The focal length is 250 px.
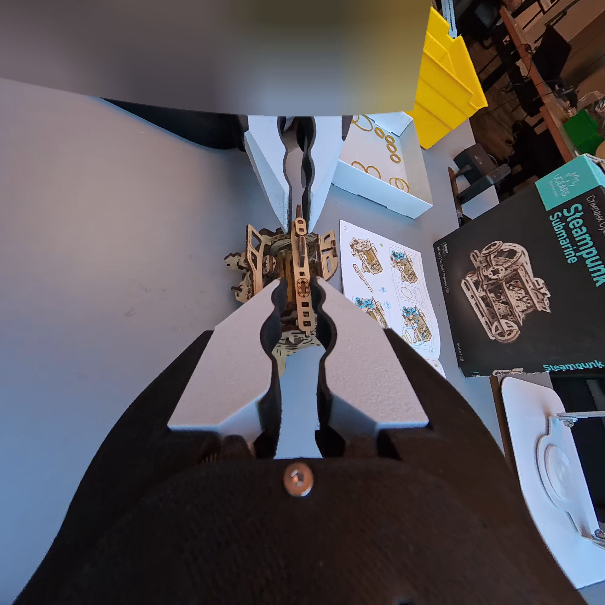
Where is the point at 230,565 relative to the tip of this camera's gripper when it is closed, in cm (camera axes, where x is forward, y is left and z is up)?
(-11.3, 1.0, -5.5)

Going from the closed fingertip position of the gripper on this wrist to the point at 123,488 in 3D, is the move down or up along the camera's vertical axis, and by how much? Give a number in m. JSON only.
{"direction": "down", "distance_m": 0.052}

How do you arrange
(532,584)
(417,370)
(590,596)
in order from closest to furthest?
(532,584), (417,370), (590,596)

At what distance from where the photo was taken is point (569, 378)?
3.171 ft

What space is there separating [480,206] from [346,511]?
0.644m

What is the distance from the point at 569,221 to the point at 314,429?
1.031 feet

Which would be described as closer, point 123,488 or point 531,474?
point 123,488

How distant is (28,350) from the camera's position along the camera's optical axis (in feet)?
0.486

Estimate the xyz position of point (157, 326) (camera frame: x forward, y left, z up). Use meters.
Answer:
(0.183, 0.104, -0.017)

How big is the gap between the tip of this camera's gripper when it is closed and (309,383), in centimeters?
11.0

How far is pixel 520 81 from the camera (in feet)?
5.827

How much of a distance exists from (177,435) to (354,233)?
0.296 meters

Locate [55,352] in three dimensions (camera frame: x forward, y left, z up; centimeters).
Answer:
(15.3, 14.9, -3.0)

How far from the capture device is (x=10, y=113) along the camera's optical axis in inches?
7.21

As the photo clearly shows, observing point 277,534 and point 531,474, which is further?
point 531,474

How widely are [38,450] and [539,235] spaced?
44.1 cm

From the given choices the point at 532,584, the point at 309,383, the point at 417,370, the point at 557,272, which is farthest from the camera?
the point at 557,272

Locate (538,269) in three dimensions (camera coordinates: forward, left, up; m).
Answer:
(0.264, -0.246, 0.034)

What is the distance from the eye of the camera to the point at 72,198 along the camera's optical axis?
18.4 centimetres

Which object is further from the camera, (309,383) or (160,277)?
(309,383)

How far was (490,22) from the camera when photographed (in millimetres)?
2832

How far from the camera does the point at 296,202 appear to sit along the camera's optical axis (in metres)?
0.288

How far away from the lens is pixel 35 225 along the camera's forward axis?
16.9 cm

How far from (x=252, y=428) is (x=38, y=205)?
0.721 ft

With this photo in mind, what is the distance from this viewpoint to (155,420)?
6.5cm

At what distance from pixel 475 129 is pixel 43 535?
4305 millimetres

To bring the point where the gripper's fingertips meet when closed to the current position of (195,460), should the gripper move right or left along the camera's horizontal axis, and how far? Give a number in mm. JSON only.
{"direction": "left", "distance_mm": 22}
